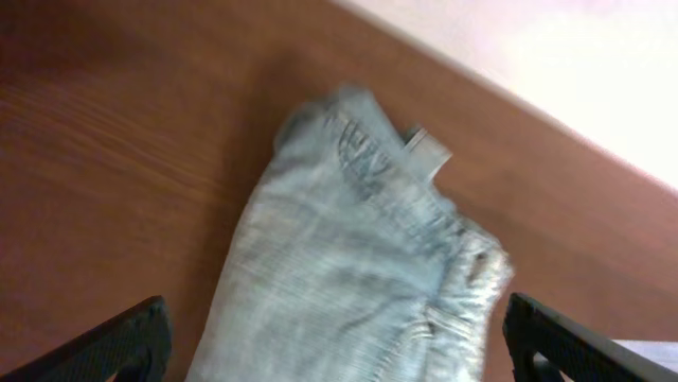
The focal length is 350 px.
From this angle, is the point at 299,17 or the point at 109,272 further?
the point at 299,17

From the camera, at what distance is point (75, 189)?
0.241 metres

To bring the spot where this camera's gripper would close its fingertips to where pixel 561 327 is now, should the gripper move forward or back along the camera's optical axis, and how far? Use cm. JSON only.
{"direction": "back", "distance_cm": 2.3}

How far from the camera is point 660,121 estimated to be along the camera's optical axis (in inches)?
14.63

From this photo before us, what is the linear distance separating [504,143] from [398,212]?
0.636ft

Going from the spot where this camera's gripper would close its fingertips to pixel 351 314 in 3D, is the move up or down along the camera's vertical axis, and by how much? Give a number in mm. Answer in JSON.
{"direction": "down", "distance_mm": 50}

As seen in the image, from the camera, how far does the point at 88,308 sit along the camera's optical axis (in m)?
0.225

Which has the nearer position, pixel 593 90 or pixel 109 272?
pixel 109 272

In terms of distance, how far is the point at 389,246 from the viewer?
25.9 centimetres

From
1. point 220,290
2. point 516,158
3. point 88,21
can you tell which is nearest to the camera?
point 220,290

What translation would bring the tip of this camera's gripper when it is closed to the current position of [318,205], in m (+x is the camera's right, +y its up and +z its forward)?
(-0.014, 0.024, 0.148)

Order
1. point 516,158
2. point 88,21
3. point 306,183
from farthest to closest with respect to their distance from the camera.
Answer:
1. point 516,158
2. point 88,21
3. point 306,183

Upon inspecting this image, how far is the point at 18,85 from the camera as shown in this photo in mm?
248

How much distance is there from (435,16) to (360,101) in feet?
0.529

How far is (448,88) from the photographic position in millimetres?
375

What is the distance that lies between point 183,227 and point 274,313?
0.097 metres

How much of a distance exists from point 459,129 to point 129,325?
0.349 m

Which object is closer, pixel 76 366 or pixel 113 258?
pixel 76 366

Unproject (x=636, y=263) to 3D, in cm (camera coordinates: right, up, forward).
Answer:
(34.0, -8.3, 39.0)

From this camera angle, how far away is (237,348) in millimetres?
210

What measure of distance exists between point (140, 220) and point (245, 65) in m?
0.159

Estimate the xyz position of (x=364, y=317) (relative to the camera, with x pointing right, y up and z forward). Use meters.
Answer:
(0.017, -0.087, 0.238)

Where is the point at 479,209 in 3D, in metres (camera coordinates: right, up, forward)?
(0.139, -0.018, 0.344)

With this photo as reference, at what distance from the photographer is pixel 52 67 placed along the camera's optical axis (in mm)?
259

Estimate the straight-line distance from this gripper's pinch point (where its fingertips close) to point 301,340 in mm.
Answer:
143

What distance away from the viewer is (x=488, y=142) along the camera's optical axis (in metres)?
0.372

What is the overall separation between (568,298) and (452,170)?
0.580 ft
